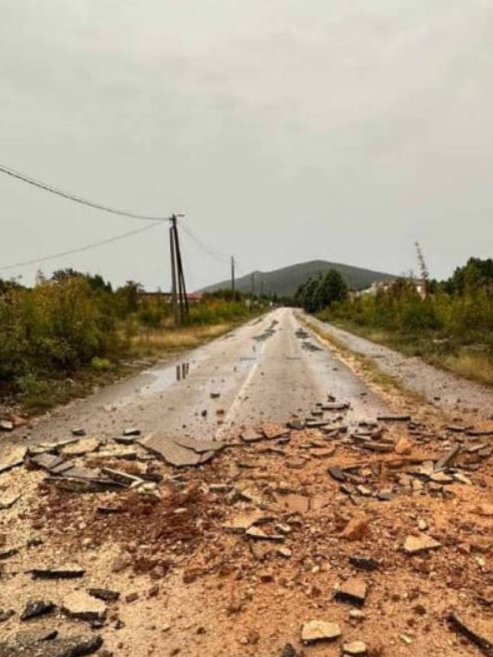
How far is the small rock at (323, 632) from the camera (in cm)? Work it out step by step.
Endpoints: (300, 635), (341, 628)
True size ≈ 25.6 cm
Size in the image = √((341 - 300)² + (635 - 628)²) = 42 px
Focal length ≈ 470 px
Distance = focal length × true size / size in the image = 470 × 25.6 / 42 = 286.5 cm
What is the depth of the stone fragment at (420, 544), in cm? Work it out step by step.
Endpoints: (401, 550), (439, 542)
True size ≈ 32.4 cm
Size in the image = √((439 - 401)² + (550 - 542)²) = 39 px
Distance = focal length × true size / size in the image = 470 × 32.4 / 39 = 390.5 cm
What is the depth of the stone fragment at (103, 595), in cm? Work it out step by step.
Endpoints: (87, 590), (119, 598)
True size ≈ 23.2 cm
Size in the image = √((119 - 87)² + (598 - 590)²) = 33 px
Distance = focal length × true size / size in the image = 470 × 23.2 / 33 = 330.4 cm
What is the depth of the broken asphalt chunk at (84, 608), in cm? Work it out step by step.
Endpoints: (61, 601), (108, 610)
True size ≈ 31.7 cm
Size in the image = √((108 - 61)² + (610 - 601)²) = 48 px
Distance = focal length × true size / size in the image = 470 × 31.7 / 48 = 310.4 cm
